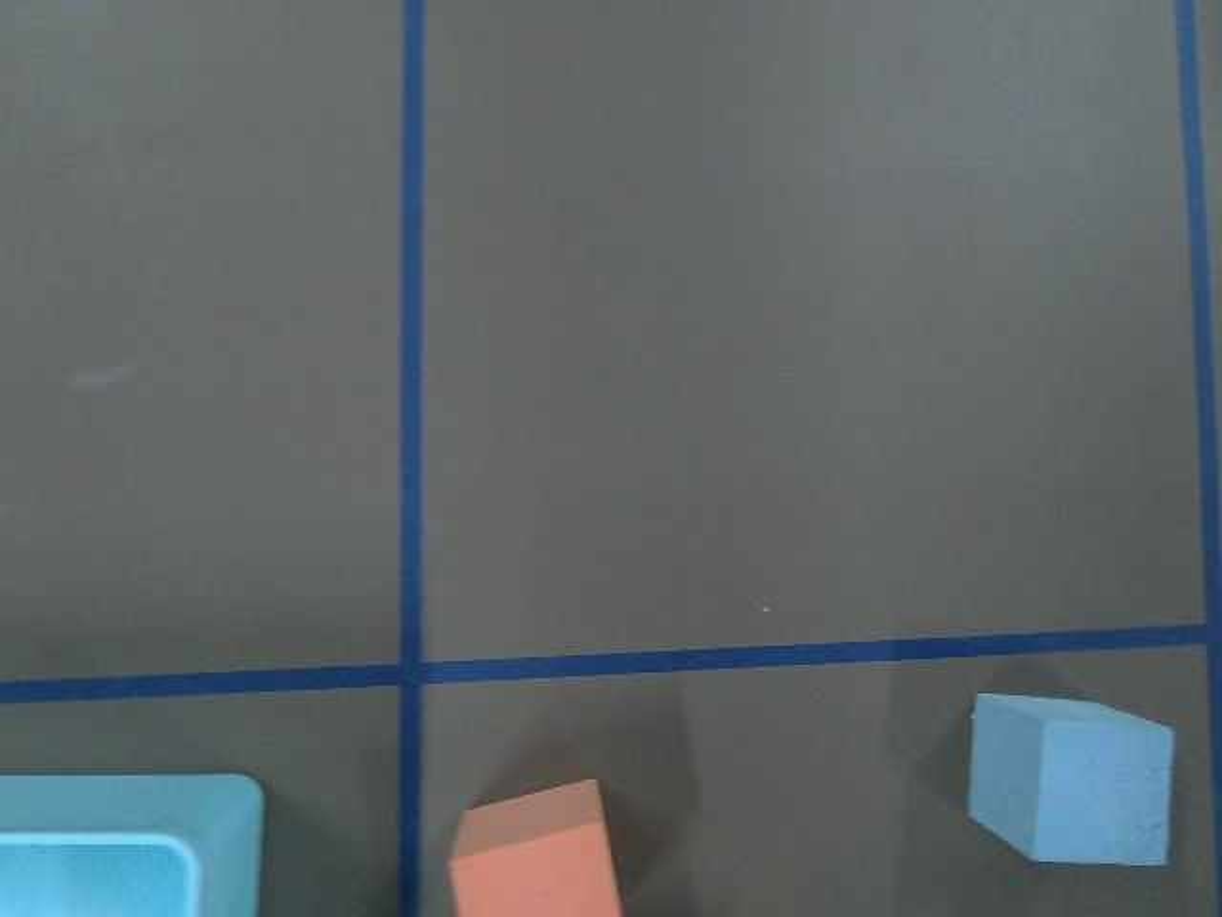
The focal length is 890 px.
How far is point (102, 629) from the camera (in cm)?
38.5
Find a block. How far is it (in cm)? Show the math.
Location: (1072, 774)
Edges: (970, 775), (1170, 786)
Apparent size = √((1170 - 970)² + (786 - 775)²) = 200 px
Physical size ≈ 8.1 cm
Distance from the camera = focal length · physical size / apparent size = 890 · 8.1 / 200 = 36.0 cm
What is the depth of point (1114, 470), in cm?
42.9
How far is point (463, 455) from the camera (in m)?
0.40
